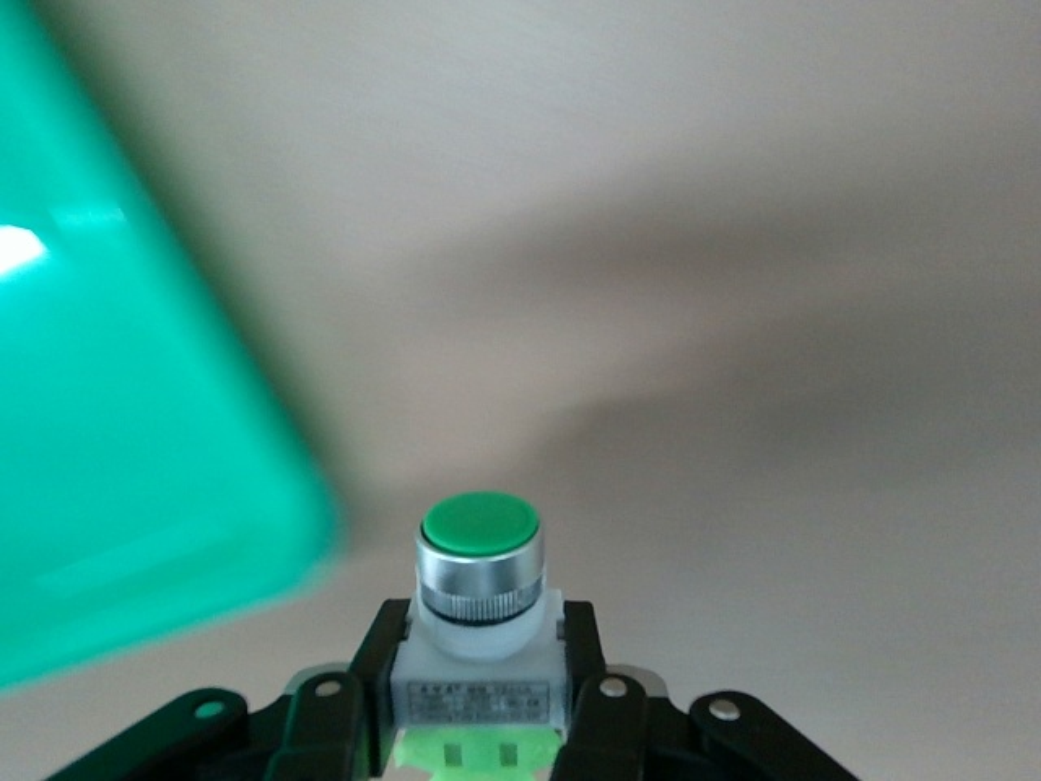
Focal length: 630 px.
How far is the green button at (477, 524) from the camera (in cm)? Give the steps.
Actual size: about 2.5 cm
Edge pixels: (423, 524), (537, 524)
Size in pixels = 537 - 423 = 114 px
Distance from the camera = focal length * actual size / size in pixels = 630 * 2.5 / 114 = 13.8 cm
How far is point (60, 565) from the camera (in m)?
0.28
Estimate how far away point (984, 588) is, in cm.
24.0
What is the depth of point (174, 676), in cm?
29.8
